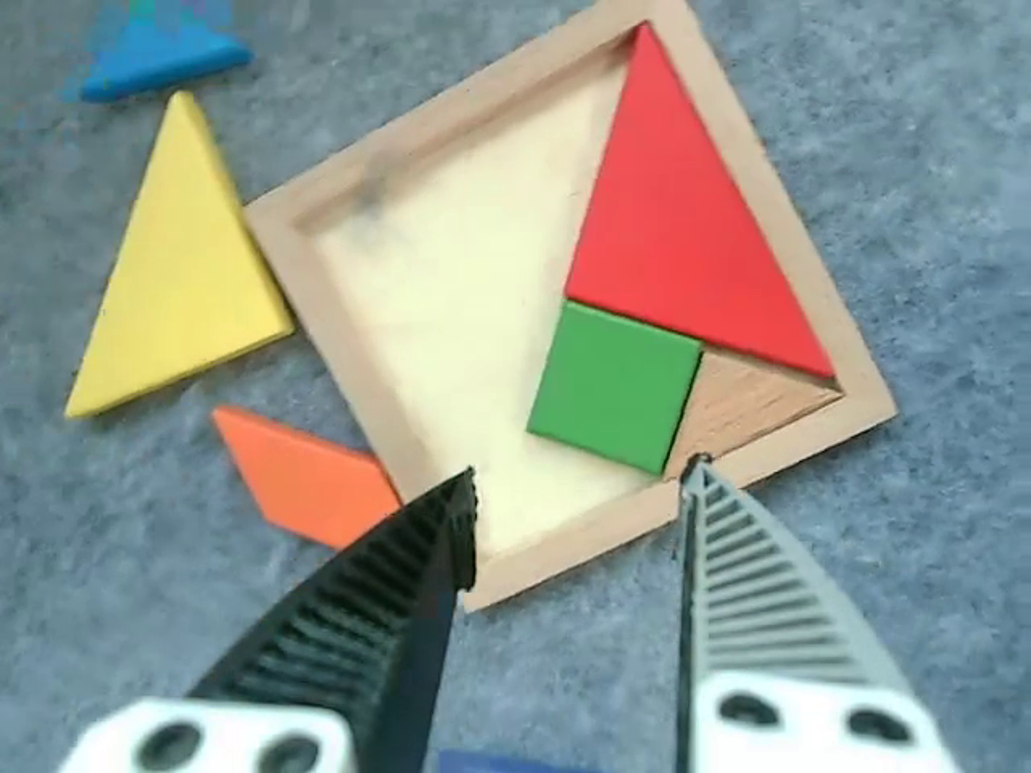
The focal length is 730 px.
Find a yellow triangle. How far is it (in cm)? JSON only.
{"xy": [190, 297], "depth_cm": 19.2}
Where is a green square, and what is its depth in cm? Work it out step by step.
Position in the image: (617, 377)
Opposite edges: (546, 366), (682, 408)
Span in pixels = √((682 − 546)² + (408 − 366)²) = 142 px
Real span ≈ 3.6 cm
Depth = focal length × real span / span in pixels = 730 × 3.6 / 142 = 18.5 cm
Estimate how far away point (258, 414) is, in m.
0.20
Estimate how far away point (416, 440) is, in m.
0.19
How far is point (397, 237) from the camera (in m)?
0.19
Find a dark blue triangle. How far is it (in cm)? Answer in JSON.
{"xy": [152, 55], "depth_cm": 19.0}
